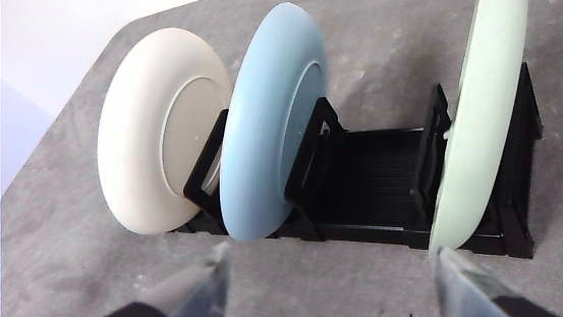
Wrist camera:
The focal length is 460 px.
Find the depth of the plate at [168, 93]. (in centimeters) It's roughly 39.1 cm from the lens.
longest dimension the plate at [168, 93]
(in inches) About 7.3 in, I think.
